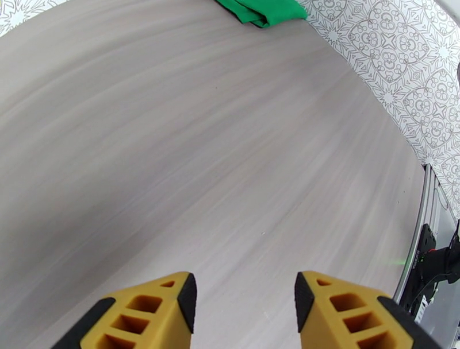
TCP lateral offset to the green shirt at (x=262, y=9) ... 47 mm right
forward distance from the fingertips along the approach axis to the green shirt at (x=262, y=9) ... 402 mm
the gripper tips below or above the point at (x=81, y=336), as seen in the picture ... above
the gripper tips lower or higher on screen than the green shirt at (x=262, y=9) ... lower
